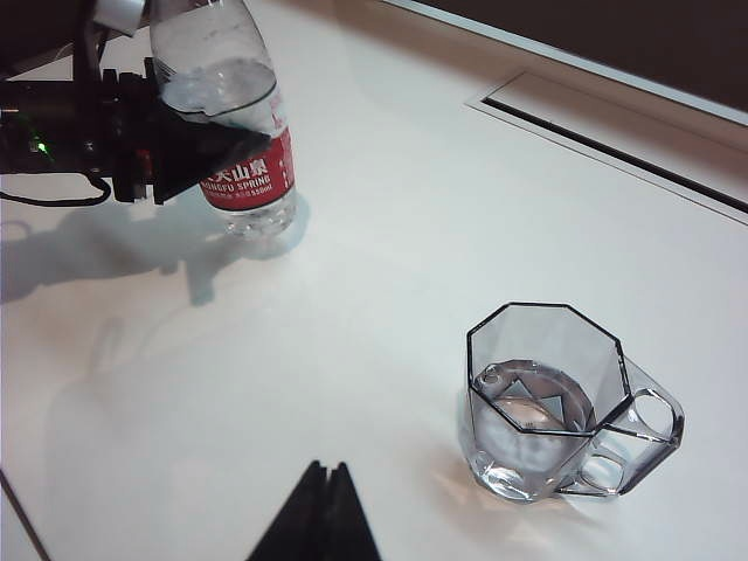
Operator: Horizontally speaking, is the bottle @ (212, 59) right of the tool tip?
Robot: no
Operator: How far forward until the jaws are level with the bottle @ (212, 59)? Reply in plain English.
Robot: About 0.265 m, forward only.
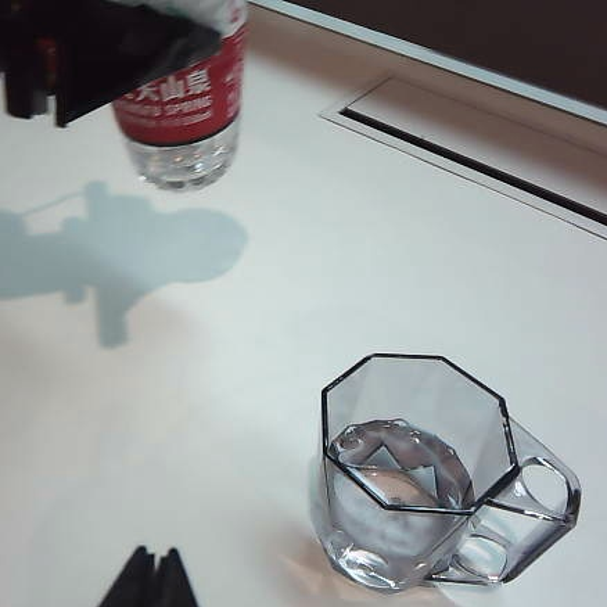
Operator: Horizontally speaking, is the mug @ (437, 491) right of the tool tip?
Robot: yes
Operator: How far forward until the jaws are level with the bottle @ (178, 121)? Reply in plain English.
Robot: About 0.265 m, forward only.
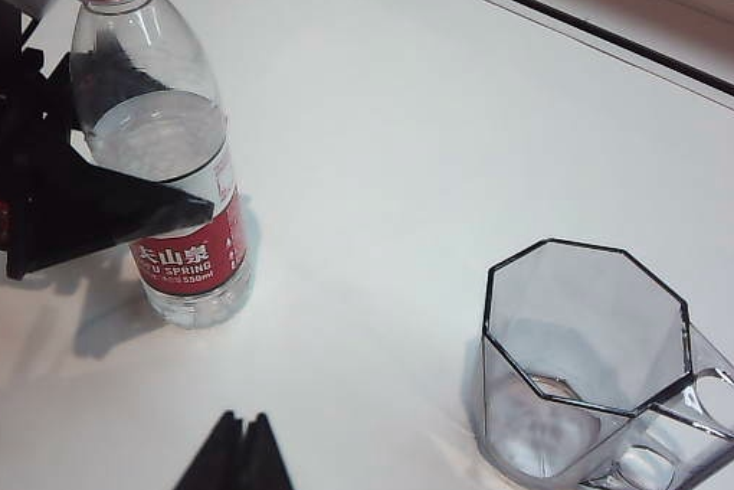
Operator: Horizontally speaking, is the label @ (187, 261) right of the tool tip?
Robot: no
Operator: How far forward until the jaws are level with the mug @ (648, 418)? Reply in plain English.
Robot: About 0.104 m, forward only.
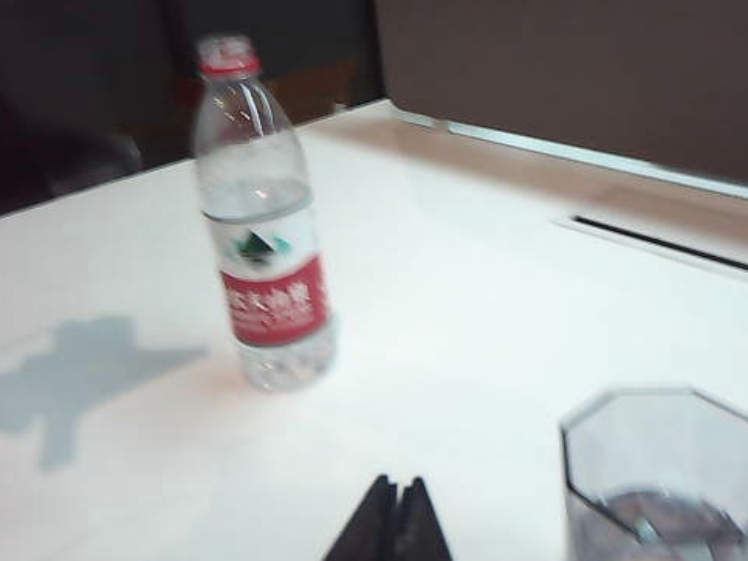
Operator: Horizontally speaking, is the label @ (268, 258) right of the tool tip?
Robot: no
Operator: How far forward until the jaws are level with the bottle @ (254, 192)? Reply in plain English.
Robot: About 0.299 m, forward only.
